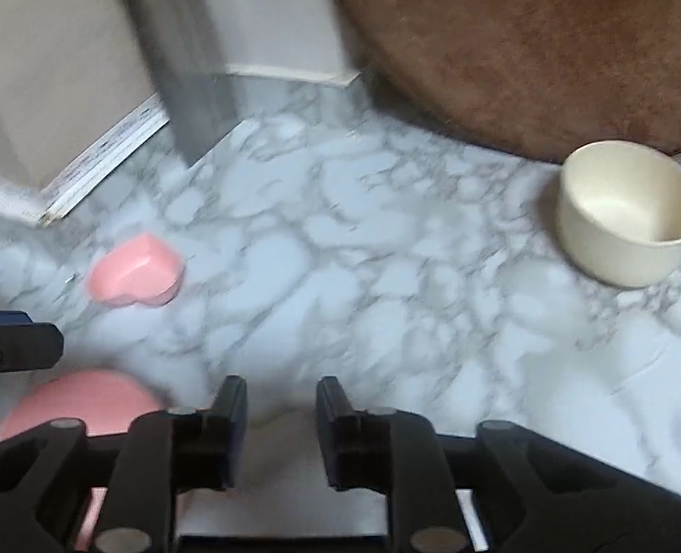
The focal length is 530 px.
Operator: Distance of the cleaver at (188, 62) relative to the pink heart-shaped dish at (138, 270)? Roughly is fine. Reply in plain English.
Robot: The direct distance between the pink heart-shaped dish at (138, 270) and the cleaver at (188, 62) works out to 8 inches.
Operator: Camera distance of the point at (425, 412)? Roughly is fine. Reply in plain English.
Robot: In this image, the depth of the point at (425, 412) is roughly 12 inches.
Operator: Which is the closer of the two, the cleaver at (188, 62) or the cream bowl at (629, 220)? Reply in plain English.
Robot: In the depth comparison of the cleaver at (188, 62) and the cream bowl at (629, 220), the closer one is the cream bowl.
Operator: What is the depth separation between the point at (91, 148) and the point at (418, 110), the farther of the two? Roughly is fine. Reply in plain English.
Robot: Compared with the point at (91, 148), the point at (418, 110) is farther from the lens by 5 inches.
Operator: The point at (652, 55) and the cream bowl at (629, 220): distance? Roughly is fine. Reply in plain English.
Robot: The real-world distance between the point at (652, 55) and the cream bowl at (629, 220) is approximately 5 inches.
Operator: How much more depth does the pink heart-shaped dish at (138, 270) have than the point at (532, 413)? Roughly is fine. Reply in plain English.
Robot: From the camera, the pink heart-shaped dish at (138, 270) is more distant than the point at (532, 413) by 4 inches.
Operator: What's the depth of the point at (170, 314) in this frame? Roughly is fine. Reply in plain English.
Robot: Along the camera's viewing axis, the point at (170, 314) is 15 inches out.
